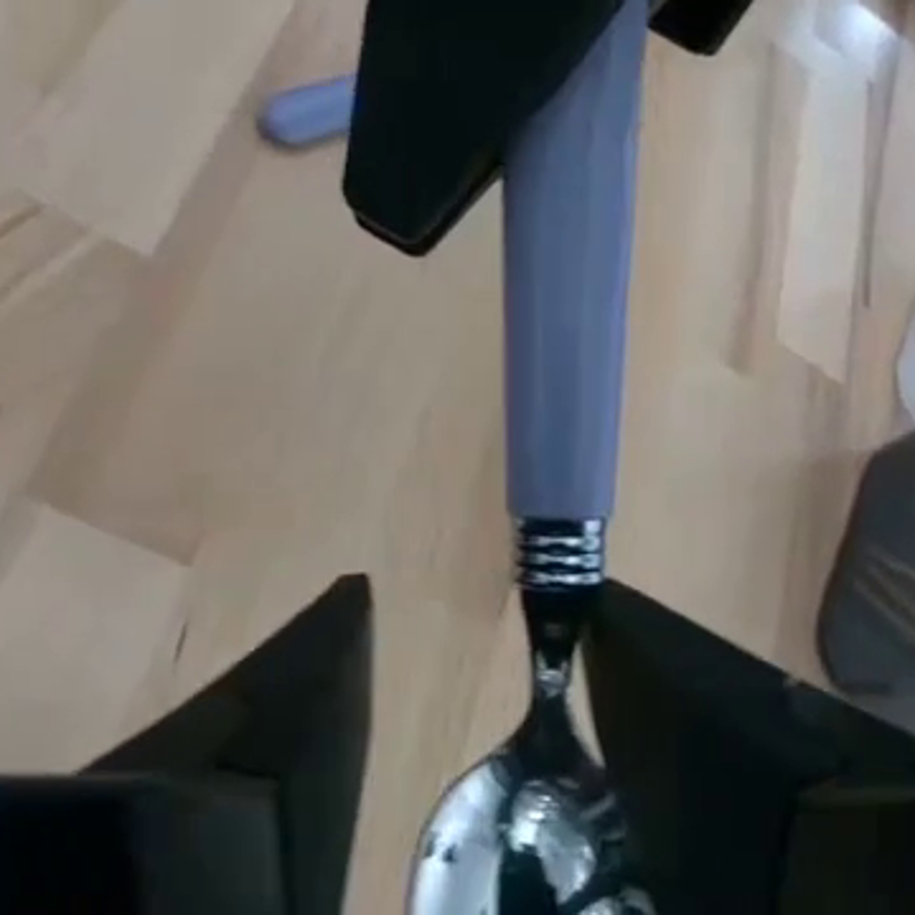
For the fingertips to be even with the lavender handle near <573, 303>, the arm must advance 10 mm.
From the hand camera's perspective, the lavender handle near <573, 303> is offset from the gripper centerline by 37 mm up.
The left/right displacement of the silver bowl near <524, 827> relative to the tool tip is 5 mm right.
Aligning the TCP with the lavender handle near <573, 303> requires a shift to the right.
